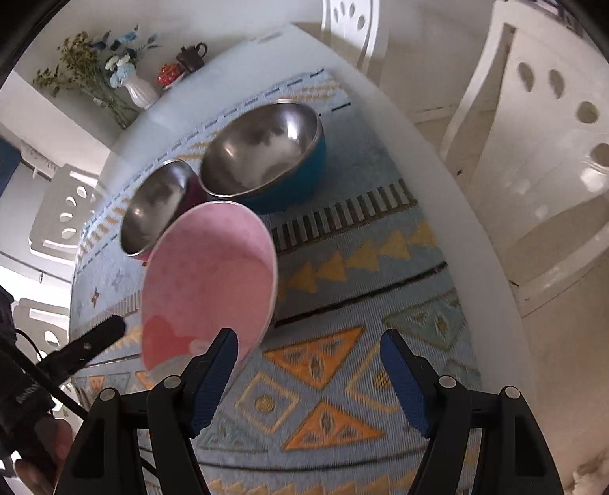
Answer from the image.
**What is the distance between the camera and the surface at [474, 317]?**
~0.142 m

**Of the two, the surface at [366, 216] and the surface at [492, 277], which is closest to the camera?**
the surface at [492, 277]

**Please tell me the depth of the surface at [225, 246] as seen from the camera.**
~0.207 m

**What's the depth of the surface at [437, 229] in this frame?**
~0.177 m

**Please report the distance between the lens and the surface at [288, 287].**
~0.201 m

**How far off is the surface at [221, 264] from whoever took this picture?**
~0.218 m

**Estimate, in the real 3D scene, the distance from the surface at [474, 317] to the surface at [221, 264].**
~0.220 m

